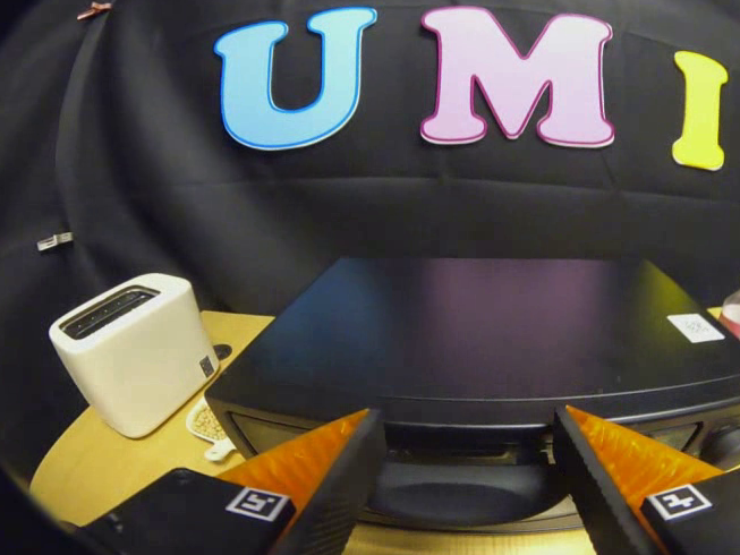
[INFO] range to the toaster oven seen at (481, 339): 210 millimetres
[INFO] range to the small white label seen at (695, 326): 174 millimetres
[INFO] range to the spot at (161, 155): 692 millimetres
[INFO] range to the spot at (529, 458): 144 millimetres
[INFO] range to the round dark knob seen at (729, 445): 105 millimetres
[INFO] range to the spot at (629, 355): 166 millimetres
